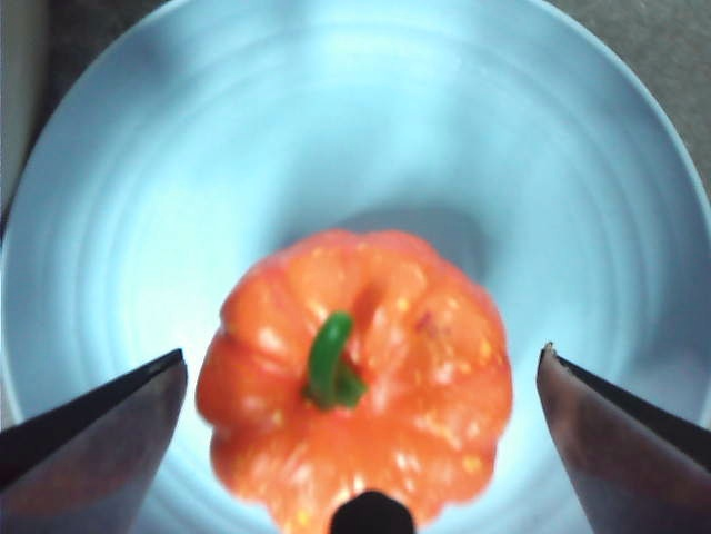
> What lateral and vertical jog brings the TCP onto the line toward the plate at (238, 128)?
Move 4.0 cm to the left and 5.6 cm up to align with the plate.
> Forward gap along the approach axis between gripper tips and the plate?
Approx. 4.8 cm.
